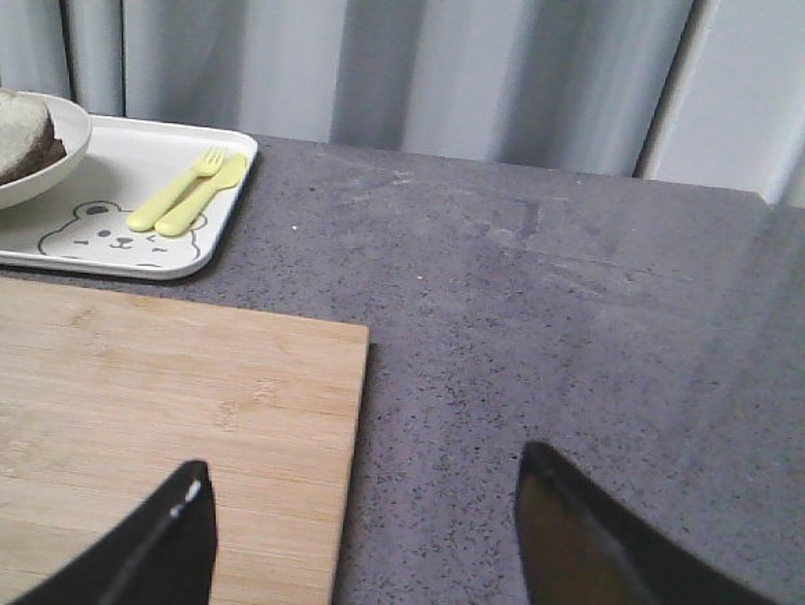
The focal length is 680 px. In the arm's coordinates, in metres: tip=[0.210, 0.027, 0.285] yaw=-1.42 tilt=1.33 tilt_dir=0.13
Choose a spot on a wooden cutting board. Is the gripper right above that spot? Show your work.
Wooden cutting board: at (65, 395)
Spot straight below the gripper: below the image
Offset right in the image: about -0.149 m
Offset up in the image: about 0.197 m
Image right, in the arm's axes = (cos(yaw), sin(yaw)) = (cos(-1.42), sin(-1.42)) = (0.150, -0.989)
Image up, in the arm's axes = (-sin(yaw), cos(yaw)) = (0.989, 0.150)
Move = offset right * image right + offset up * image up = -0.149 * (0.150, -0.989) + 0.197 * (0.989, 0.150) = (0.172, 0.177) m
Target = tip + move = (0.210, 0.027) + (0.172, 0.177) = (0.382, 0.204) m
Length of the move = sqrt(0.172^2 + 0.177^2) = 0.247 m
Lined up (within 0.02 m)? 0.247 >= 0.02, so no
